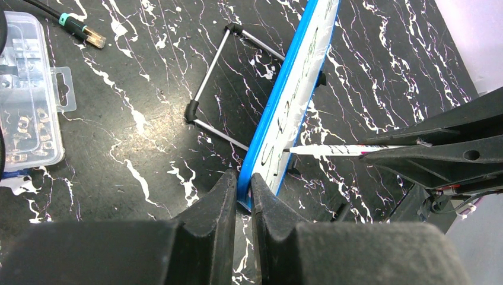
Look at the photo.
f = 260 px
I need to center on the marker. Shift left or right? Right.
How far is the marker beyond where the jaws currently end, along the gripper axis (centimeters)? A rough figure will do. 7 cm.
